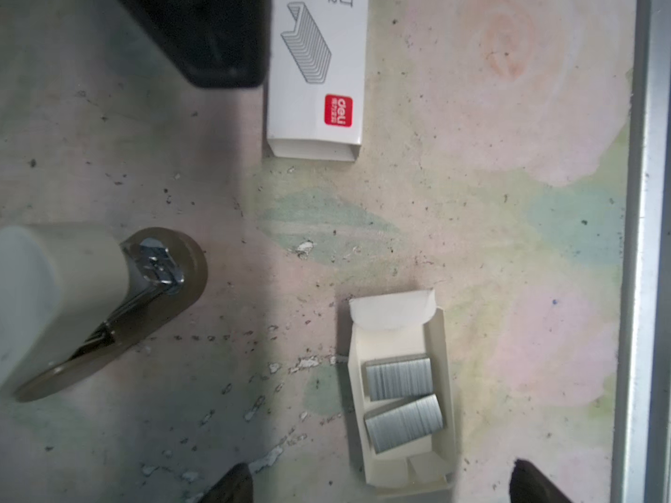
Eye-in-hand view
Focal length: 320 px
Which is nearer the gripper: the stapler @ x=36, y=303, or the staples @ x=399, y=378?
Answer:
The staples
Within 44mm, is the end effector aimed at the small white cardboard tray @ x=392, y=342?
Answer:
Yes
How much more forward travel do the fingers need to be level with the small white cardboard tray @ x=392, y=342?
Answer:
37mm
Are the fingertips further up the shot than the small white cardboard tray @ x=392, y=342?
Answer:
No
